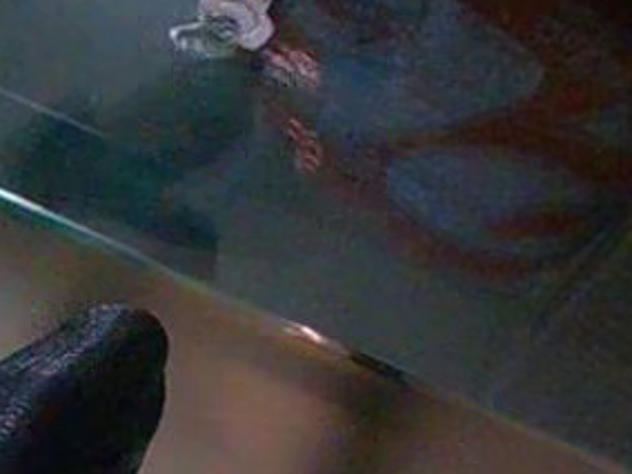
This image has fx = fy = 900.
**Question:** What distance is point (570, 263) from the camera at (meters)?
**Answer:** 0.279 m.

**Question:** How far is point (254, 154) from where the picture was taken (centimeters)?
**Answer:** 29.1 cm.

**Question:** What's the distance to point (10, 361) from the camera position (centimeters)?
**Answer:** 8.5 cm.

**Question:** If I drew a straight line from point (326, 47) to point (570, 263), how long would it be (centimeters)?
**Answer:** 11.3 cm.

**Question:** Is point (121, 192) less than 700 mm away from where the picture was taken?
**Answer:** Yes.

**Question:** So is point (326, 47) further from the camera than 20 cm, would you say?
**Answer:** Yes.

